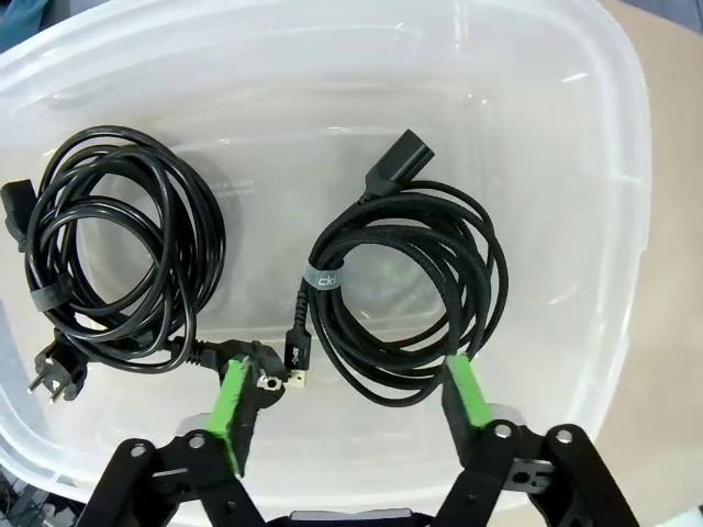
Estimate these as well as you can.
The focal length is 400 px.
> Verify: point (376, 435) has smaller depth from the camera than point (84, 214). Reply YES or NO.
NO
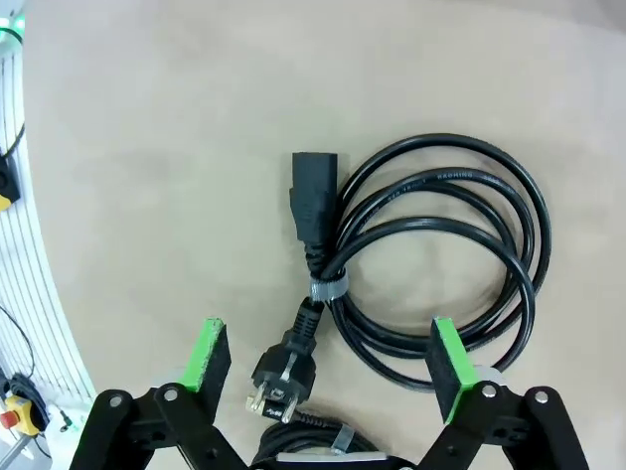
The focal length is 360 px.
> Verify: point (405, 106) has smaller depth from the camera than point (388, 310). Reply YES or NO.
YES
